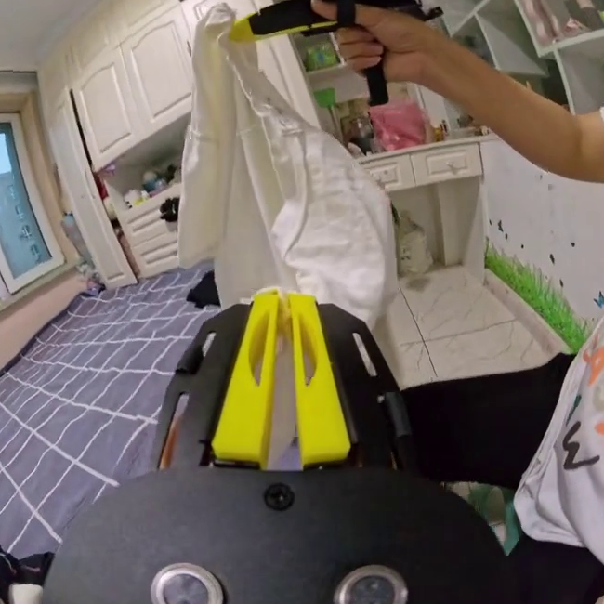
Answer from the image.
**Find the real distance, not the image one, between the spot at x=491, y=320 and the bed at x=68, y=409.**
255 cm.

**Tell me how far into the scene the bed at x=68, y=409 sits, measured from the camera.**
79 cm.

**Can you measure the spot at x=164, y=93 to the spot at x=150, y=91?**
15 cm.

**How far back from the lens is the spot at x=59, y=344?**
148 cm.

